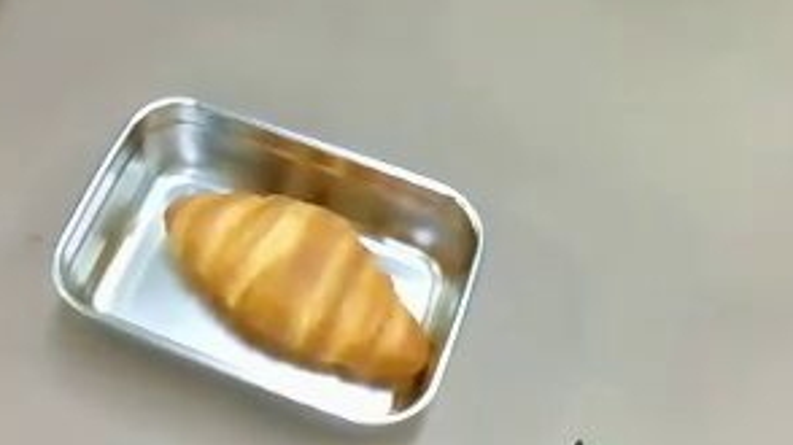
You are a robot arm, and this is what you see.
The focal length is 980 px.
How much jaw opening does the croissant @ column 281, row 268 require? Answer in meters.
Maybe 0.073 m.

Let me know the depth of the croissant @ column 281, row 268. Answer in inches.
Around 18.1 in.

